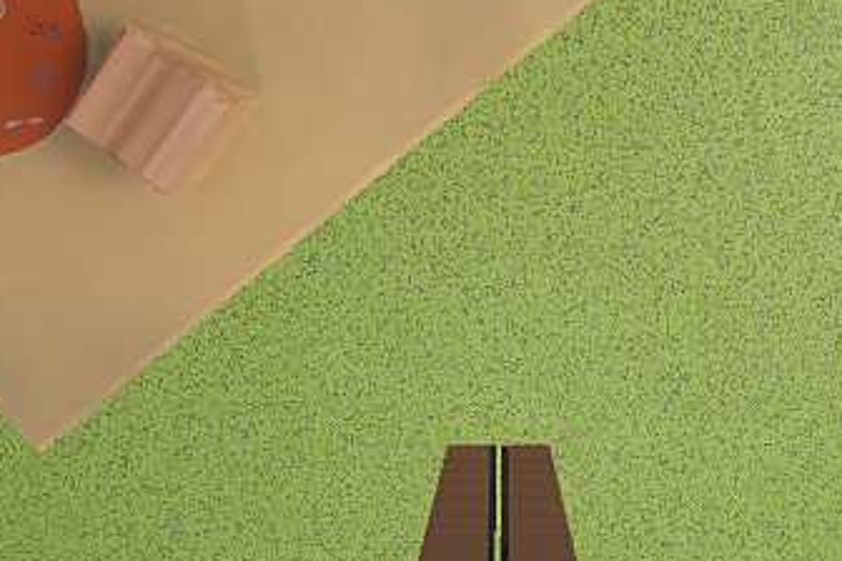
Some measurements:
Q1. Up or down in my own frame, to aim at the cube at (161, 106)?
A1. Up

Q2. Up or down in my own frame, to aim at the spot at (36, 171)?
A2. Up

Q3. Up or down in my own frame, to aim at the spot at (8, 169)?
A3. Up

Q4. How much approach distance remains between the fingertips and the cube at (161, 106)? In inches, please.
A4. 1.1 inches

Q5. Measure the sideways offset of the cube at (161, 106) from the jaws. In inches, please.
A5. Left 2.6 inches

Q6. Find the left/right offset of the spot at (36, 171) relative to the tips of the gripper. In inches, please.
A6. Left 4.2 inches

